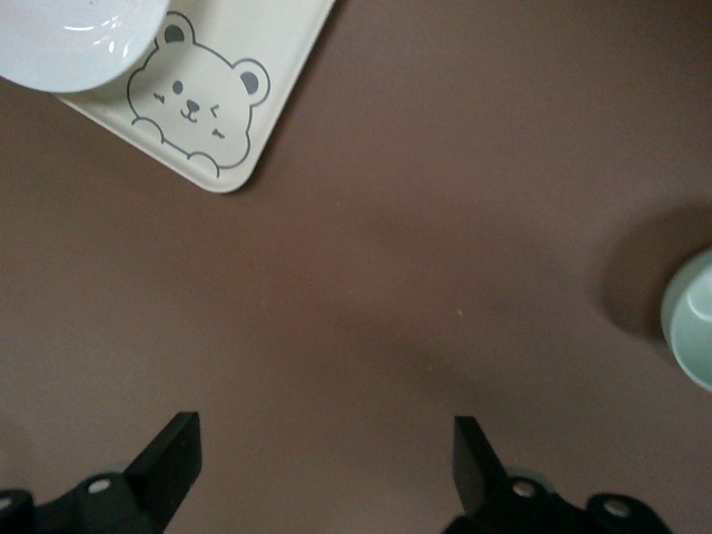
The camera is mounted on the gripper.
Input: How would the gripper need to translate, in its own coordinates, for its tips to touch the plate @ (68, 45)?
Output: left 22.9 cm, up 22.2 cm, forward 22.0 cm
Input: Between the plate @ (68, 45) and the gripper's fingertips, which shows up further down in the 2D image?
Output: the gripper's fingertips
